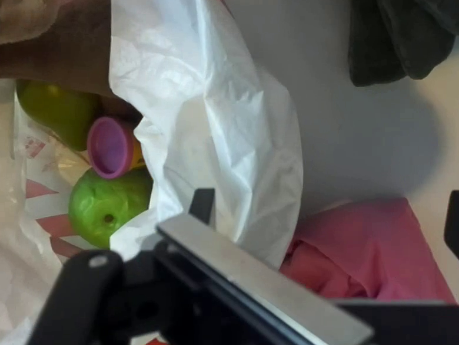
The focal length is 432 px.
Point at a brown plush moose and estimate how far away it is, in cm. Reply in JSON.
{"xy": [38, 61], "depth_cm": 26.9}
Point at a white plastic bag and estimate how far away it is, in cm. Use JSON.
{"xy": [202, 83], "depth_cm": 21.5}
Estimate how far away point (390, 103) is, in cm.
36.4
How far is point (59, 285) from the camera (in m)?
0.092
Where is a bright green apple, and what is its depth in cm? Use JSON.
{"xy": [108, 207], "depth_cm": 36.0}
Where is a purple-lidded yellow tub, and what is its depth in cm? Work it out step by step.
Position in the image: (109, 148)
Edge pixels: (105, 178), (115, 118)
Apparent size = sqrt((115 - 105)**2 + (178 - 118)**2) = 61 px
Physical size ~ 5.1 cm
Depth = focal length * physical size / apparent size = 432 * 5.1 / 61 = 36.1 cm
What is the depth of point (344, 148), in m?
0.386
